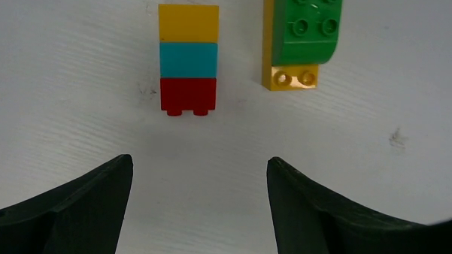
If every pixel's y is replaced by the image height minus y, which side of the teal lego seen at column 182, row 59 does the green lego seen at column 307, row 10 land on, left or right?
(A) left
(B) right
B
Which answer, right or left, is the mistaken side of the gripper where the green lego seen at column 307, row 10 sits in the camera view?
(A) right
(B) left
B
